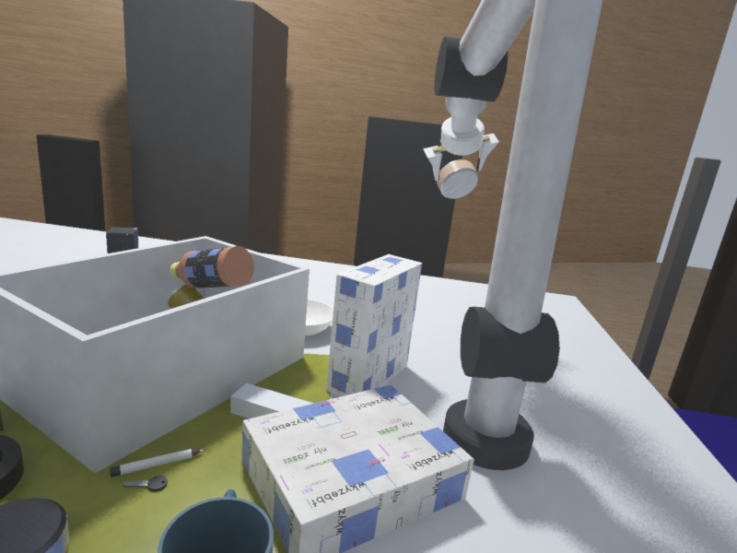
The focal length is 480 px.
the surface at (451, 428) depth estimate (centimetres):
65.6
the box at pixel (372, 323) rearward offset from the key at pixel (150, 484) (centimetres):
16.1
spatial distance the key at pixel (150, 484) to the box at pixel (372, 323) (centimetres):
34.3
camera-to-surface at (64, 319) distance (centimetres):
73.0
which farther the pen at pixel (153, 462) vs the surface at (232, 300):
surface at (232, 300)
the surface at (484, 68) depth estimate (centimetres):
76.6
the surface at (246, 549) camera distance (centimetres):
43.8
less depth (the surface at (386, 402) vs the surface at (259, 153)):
surface at (386, 402)
